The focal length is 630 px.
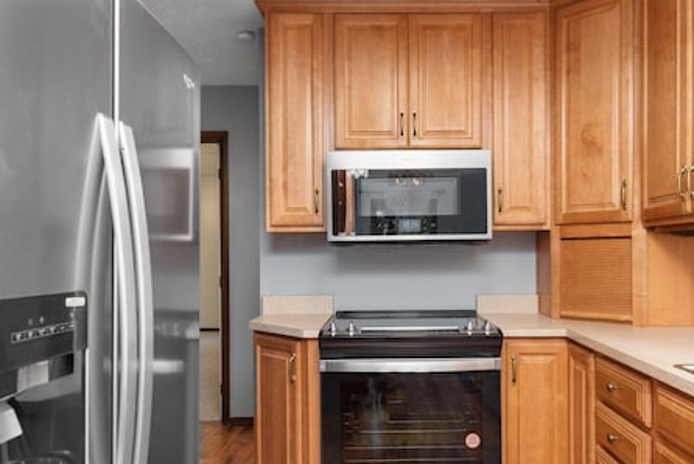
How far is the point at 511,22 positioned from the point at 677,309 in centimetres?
152

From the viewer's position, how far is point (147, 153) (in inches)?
49.3

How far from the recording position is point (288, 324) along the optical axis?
111 inches

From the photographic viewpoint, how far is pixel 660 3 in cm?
236

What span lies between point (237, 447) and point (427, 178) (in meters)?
2.18

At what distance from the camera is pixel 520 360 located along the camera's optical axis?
2.59 metres

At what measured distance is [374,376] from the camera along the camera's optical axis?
8.41 feet

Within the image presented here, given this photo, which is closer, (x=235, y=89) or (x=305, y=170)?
(x=305, y=170)

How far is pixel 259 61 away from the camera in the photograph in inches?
156

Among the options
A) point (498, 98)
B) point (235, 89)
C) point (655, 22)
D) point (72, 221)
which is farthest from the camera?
point (235, 89)

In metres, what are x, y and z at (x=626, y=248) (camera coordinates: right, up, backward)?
(1.21, -0.07, -2.63)

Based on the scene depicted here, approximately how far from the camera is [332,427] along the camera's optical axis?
257cm

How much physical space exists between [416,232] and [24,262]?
2124mm

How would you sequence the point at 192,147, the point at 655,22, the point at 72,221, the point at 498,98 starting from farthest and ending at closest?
the point at 498,98, the point at 655,22, the point at 192,147, the point at 72,221

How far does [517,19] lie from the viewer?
294cm

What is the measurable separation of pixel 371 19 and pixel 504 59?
2.18 feet

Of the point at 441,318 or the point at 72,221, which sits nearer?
the point at 72,221

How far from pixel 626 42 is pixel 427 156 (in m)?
0.99

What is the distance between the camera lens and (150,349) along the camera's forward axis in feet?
3.85

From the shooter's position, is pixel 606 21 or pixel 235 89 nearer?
pixel 606 21

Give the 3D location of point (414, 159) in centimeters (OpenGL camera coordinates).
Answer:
(31, 33, -287)

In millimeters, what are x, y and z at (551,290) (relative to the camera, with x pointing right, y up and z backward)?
(994, -283, -2967)

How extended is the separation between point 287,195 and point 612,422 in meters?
1.72
